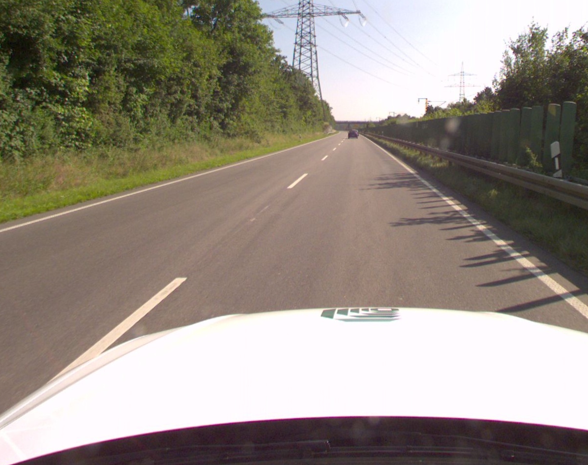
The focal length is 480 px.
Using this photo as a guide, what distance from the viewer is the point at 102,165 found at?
16.0 m

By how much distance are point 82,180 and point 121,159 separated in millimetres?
4710

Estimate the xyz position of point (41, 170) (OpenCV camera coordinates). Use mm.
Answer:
(-7103, -1840, 14597)

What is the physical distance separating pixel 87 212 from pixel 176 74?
15.4 m

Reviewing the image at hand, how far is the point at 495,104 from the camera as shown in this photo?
16544 mm

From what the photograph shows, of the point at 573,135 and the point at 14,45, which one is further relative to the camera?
the point at 14,45

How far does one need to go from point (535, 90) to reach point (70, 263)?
44.4 feet

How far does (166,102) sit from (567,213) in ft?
70.2

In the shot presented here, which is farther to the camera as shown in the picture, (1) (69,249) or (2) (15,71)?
(2) (15,71)

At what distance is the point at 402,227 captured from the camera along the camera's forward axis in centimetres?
751

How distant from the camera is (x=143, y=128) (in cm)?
2281

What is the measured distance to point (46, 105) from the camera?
1563 centimetres

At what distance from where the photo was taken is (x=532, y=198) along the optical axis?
8.80 meters

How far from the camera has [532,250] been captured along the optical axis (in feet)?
18.9

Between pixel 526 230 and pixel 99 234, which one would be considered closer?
pixel 526 230

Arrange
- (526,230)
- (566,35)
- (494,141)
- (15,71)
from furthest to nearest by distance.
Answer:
(15,71) → (566,35) → (494,141) → (526,230)

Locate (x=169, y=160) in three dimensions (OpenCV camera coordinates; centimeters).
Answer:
(-521, -313, 2104)

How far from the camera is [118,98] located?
20039 mm

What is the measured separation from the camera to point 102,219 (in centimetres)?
895

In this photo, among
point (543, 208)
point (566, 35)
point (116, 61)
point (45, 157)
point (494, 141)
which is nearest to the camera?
point (543, 208)

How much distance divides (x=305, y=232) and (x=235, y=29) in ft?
97.5

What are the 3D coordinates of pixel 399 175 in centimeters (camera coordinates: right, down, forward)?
(347, -178, 1520)

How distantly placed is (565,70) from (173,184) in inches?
455
